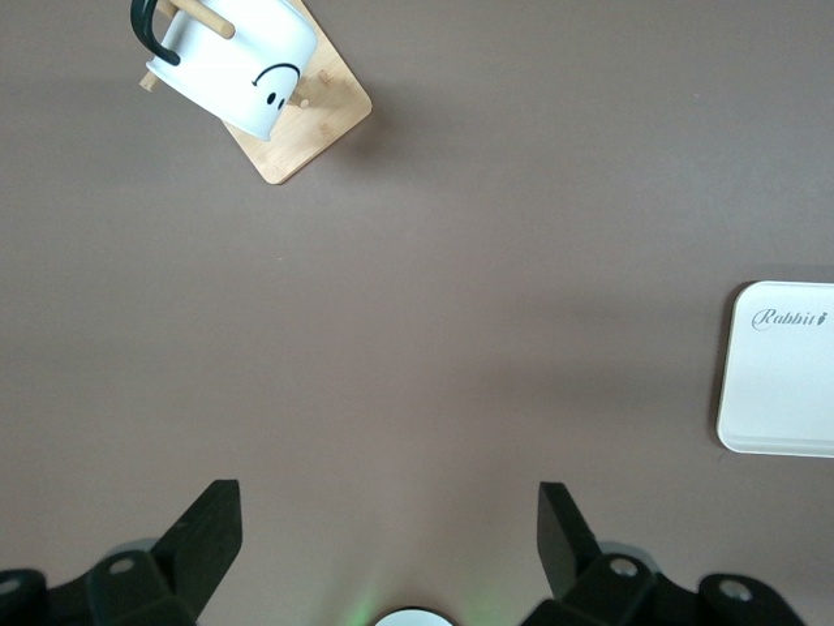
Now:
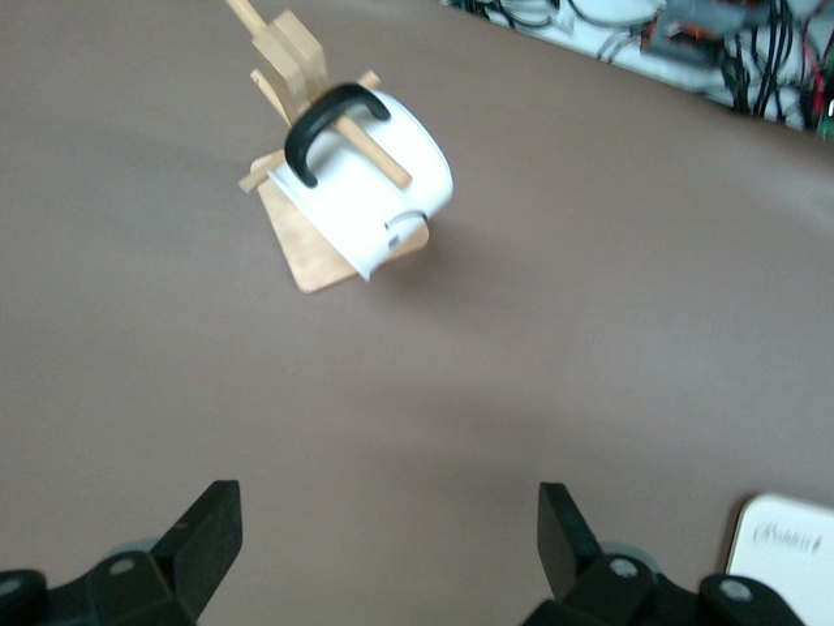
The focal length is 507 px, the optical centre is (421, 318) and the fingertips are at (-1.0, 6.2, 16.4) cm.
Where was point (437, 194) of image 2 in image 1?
[295, 42]
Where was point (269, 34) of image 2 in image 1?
out of view
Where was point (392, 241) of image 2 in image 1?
[270, 99]
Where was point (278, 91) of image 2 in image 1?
out of view
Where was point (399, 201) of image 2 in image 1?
[256, 57]
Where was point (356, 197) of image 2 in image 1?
[217, 63]
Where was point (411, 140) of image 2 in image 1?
out of view
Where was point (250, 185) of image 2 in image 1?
[149, 85]
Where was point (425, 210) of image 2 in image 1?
[292, 62]
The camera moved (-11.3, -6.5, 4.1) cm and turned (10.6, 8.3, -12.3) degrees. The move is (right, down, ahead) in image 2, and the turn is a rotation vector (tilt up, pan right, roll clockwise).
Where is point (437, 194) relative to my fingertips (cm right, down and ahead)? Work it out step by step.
In image 1: (295, 42)
Lens distortion: small
Without the rotation = (295, 42) rotated by (-10.6, -8.3, 12.3) degrees = (279, 119)
Parallax in x = 279 - 437 = -158 px
Pixels from centre = 279 - 421 = -142 px
Depth = (focal length * move right - pixels from centre * move ahead) / parallax = (507 * (-11.3) - (-142) * 4.1) / (-158) = (-5729.1 - (-582.2)) / (-158) = -5146.9 / (-158) = 32.6 cm
Right of the camera = (x - centre x) * depth / focal length = (437 - 421) * 32.6 / 507 = 1.0 cm
Down from the camera = (y - centre y) * depth / focal length = (194 - 318) * 32.6 / 507 = -8.0 cm
From the fingertips = (right, down, depth) - fingertips = (1.0, -8.0, 32.6) - (-1.0, 6.2, 16.4) = (2.0, -14.2, 16.2) cm
Between the fingers? no
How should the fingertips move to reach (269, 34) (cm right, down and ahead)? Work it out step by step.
In image 1: out of view, so can't triangulate
Depth by eye ~ 24.5 cm
Right of the camera ~ -7.4 cm
Down from the camera ~ -13.9 cm
From the fingertips = (right, down, depth) - fingertips = (-7.4, -13.9, 24.5) - (-1.0, 6.2, 16.4) = (-6.4, -20.1, 8.1) cm
Between the fingers? no
